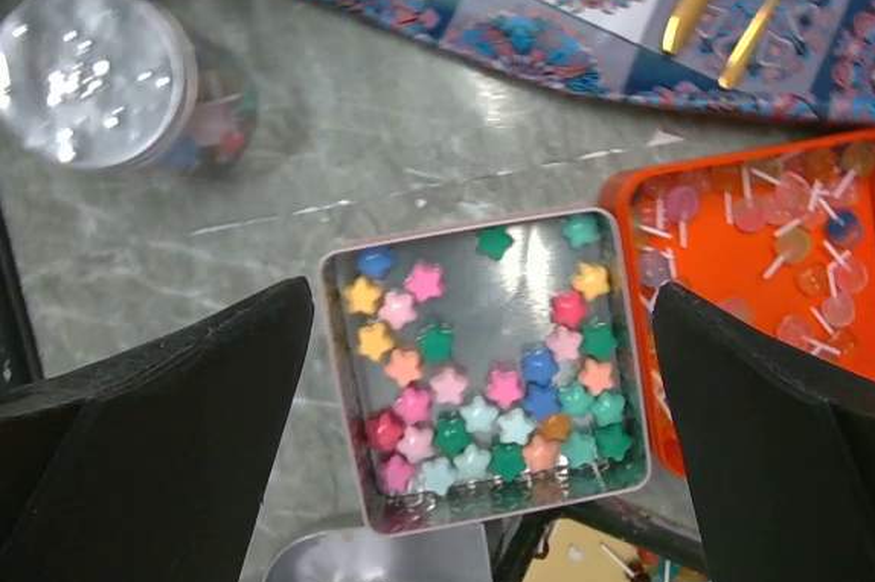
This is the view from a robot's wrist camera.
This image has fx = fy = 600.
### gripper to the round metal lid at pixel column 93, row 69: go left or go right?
Hmm, left.

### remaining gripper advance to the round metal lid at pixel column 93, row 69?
5.6 inches.

